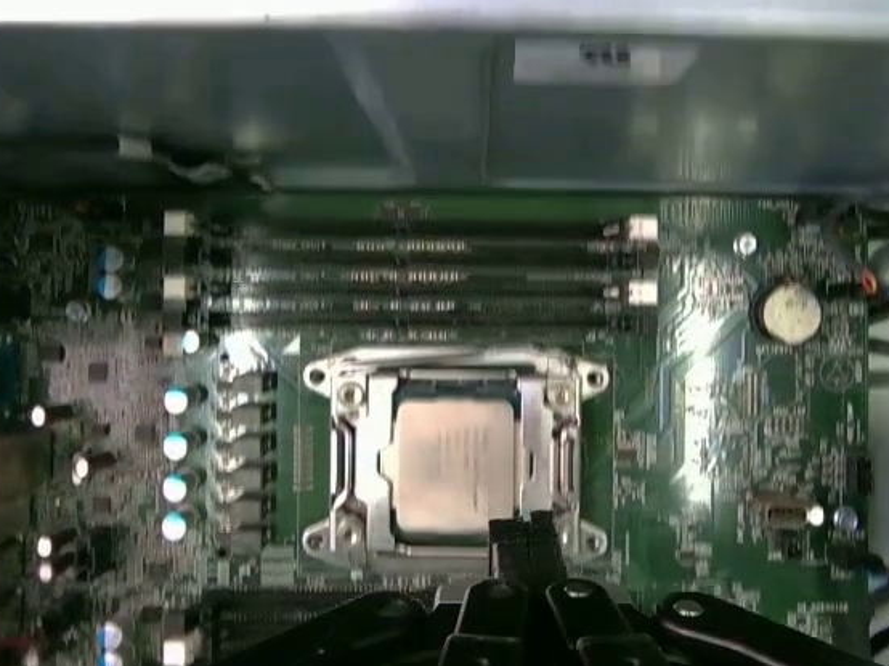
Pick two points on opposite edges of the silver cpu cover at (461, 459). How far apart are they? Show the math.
Actual size ≈ 8.2 cm
Opposite edges: (332, 458), (579, 460)
Size in pixels = √((579 − 332)² + (460 − 458)²) = 247 px
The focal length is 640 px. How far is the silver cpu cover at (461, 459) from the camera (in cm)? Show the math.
Distance from the camera = focal length × actual size ÷ size in pixels = 640 × 8.2 ÷ 247 = 21.2 cm
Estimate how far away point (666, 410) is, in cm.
21.8
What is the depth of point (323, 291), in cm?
21.5
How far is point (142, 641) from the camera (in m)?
0.212
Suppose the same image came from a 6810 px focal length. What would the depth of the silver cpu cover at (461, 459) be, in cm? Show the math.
Distance from the camera = focal length × actual size ÷ size in pixels = 6810 × 8.2 ÷ 247 = 226.1 cm
